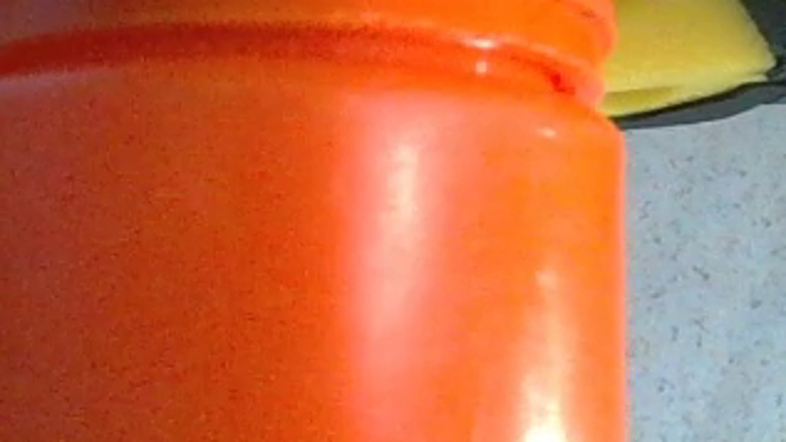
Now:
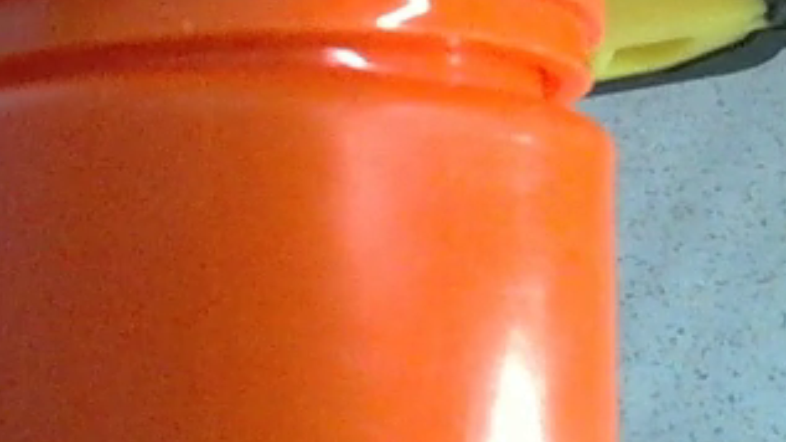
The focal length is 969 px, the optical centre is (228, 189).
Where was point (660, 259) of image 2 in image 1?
hidden
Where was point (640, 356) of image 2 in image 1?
hidden
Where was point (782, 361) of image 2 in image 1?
[671, 373]
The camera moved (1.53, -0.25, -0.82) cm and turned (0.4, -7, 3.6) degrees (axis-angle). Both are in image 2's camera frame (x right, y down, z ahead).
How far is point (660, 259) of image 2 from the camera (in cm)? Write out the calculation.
Match in image 1: hidden, so can't triangulate
Depth ≈ 41.8 cm
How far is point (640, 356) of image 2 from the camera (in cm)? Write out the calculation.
Match in image 1: hidden, so can't triangulate
Depth ≈ 38.2 cm
